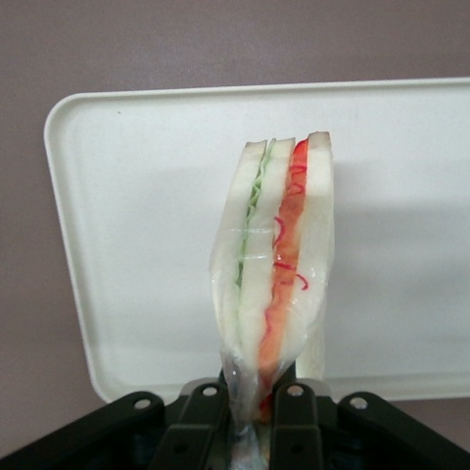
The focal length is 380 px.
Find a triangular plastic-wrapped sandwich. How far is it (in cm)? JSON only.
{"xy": [273, 249], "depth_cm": 14.4}
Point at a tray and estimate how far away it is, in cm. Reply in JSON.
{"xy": [443, 161], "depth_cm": 29.4}
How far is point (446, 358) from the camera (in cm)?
33.6
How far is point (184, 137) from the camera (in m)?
0.29
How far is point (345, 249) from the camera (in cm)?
31.0
